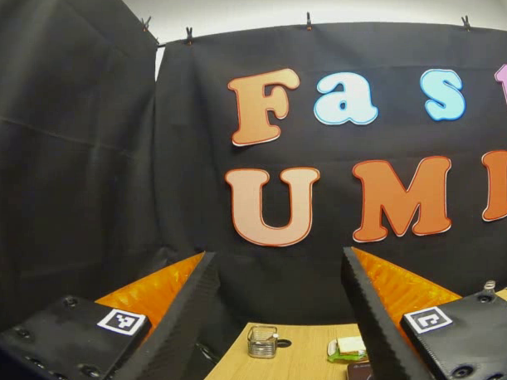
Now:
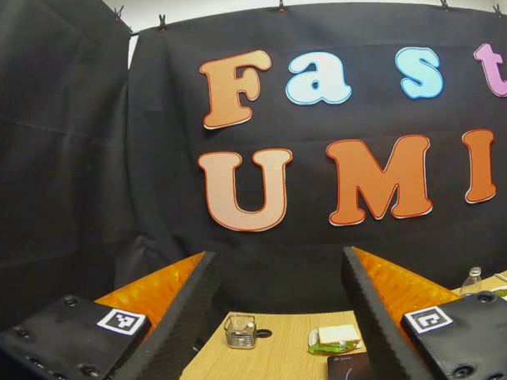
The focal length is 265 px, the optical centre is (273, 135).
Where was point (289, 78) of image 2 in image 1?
[317, 98]
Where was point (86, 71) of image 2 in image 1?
[115, 83]
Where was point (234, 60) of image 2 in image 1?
[262, 78]
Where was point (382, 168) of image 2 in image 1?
[405, 188]
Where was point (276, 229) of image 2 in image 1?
[301, 244]
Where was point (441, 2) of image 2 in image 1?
[463, 22]
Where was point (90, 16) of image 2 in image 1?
[118, 25]
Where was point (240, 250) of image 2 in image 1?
[264, 264]
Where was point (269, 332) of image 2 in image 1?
[288, 342]
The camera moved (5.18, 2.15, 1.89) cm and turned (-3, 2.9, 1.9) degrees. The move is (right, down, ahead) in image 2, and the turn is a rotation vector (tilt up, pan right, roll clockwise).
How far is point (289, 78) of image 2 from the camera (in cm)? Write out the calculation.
Match in image 1: (317, 98)
Lens distortion: too large to triangulate
Depth by eye ≈ 94.8 cm
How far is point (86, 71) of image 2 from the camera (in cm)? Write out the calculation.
Match in image 1: (115, 83)
Lens distortion: too large to triangulate
Depth by eye ≈ 71.7 cm
